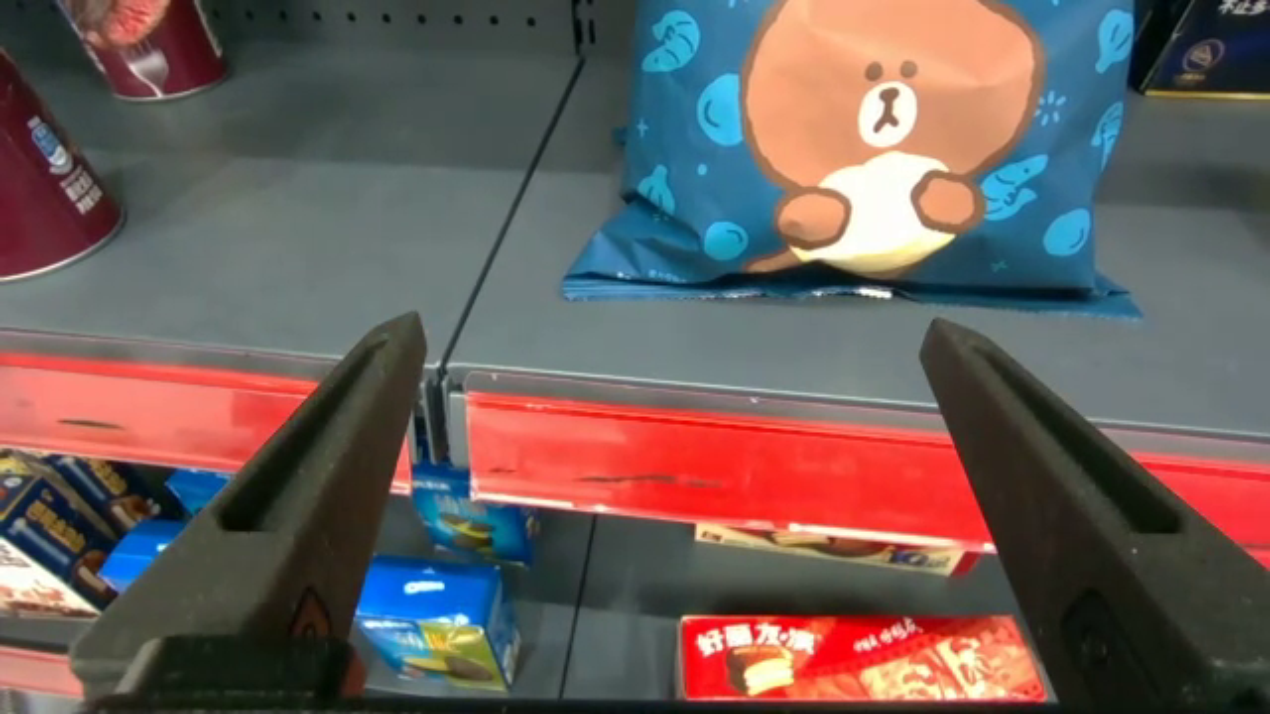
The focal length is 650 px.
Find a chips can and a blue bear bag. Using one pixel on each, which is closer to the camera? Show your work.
Chips can: pixel (151, 46), depth: about 36.2 cm
Blue bear bag: pixel (870, 137), depth: about 19.9 cm
Comparison: 19.9 < 36.2
Answer: blue bear bag
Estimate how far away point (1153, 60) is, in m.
0.35
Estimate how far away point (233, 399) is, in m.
0.23
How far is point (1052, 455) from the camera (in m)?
0.09
